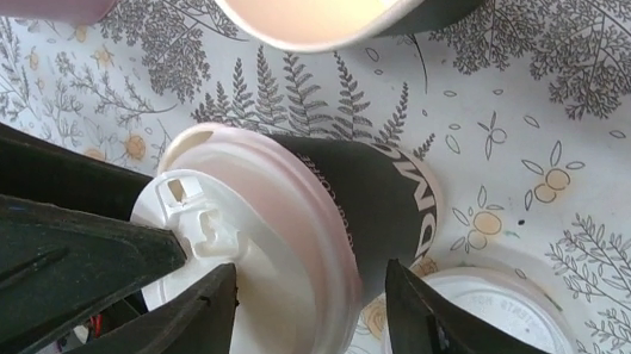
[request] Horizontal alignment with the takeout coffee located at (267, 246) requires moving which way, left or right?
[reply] Hmm, left.
